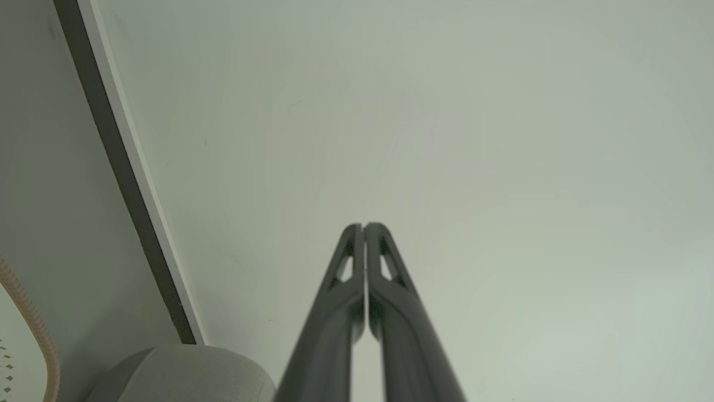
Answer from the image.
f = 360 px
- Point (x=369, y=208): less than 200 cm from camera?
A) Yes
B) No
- A) Yes
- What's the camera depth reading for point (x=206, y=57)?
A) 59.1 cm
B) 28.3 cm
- A) 59.1 cm
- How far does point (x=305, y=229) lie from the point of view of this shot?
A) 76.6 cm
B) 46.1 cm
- A) 76.6 cm
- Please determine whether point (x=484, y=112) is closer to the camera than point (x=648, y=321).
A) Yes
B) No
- A) Yes
